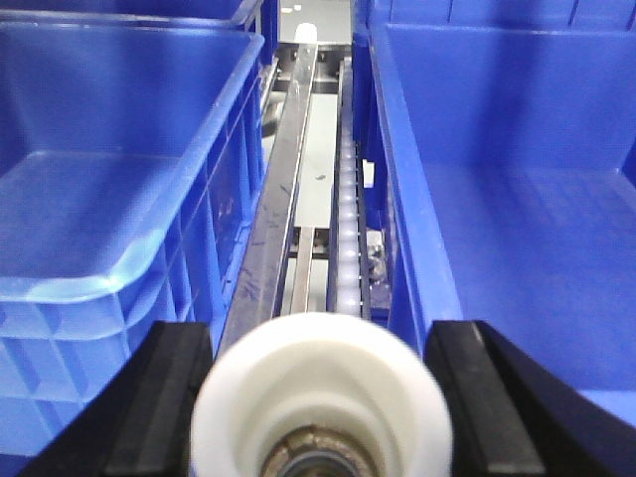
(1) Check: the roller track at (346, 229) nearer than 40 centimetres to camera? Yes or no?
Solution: No
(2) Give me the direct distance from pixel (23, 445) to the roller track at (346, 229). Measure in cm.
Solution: 34.6
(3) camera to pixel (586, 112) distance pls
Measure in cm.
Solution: 56.7
